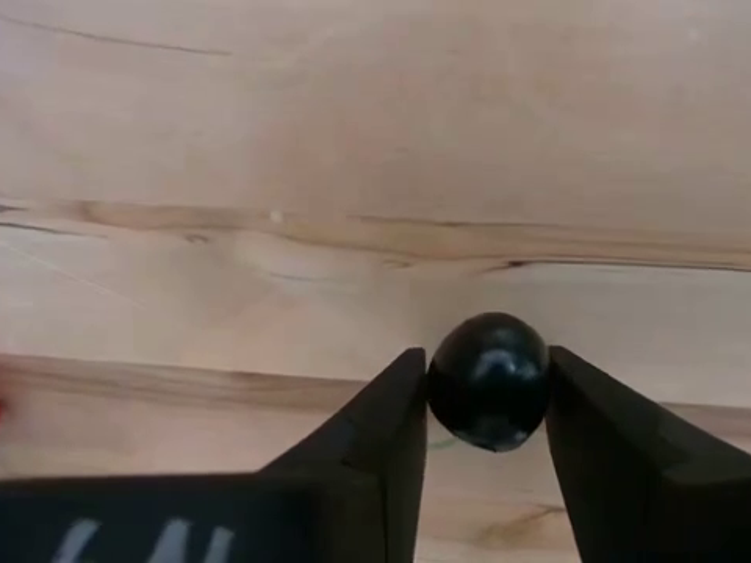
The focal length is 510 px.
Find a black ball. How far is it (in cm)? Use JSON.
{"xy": [487, 385], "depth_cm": 8.9}
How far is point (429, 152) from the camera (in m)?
0.090
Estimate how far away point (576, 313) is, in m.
0.108
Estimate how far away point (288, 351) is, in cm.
11.9
